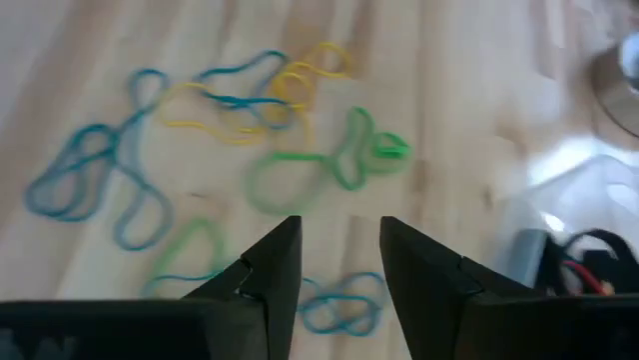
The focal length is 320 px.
Is the point at 503,211 nearer the camera than the point at 387,269 is? Return a boolean.
Answer: False
What's the as-the-crow-flies distance from the point at 548,161 to the point at 241,108?
Answer: 0.305 metres
depth check: the point at 241,108 vs the point at 526,291, which is farther
Answer: The point at 241,108
Camera distance of the point at 548,161?
Answer: 0.326 metres
How far do you reckon the point at 503,211 is from the point at 256,236?
Answer: 0.222 metres
Estimate depth: the point at 256,236.
Answer: 0.237 metres
Q: distance between the point at 526,291 and the point at 436,38?
Answer: 0.340 metres
